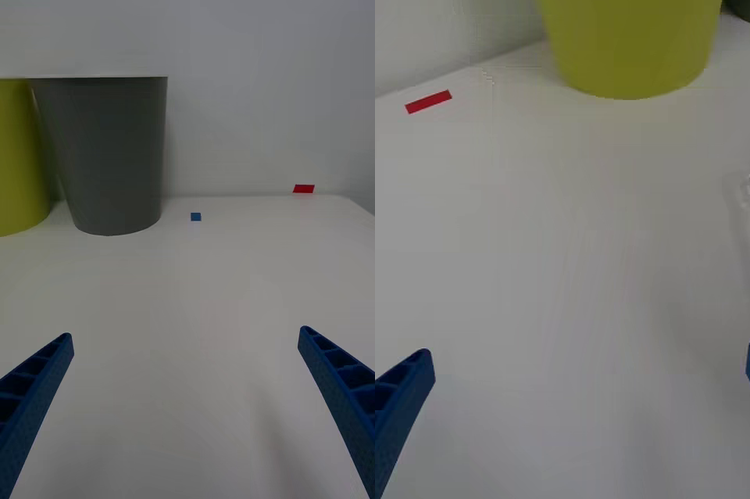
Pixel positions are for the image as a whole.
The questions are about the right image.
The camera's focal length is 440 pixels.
* **far object pixel (678, 473) vs pixel (497, 259):** Pixel (497, 259)
* **pixel (548, 286) depth estimate:** 0.295m
* **pixel (700, 299)-pixel (632, 171) closer to camera:** Pixel (700, 299)
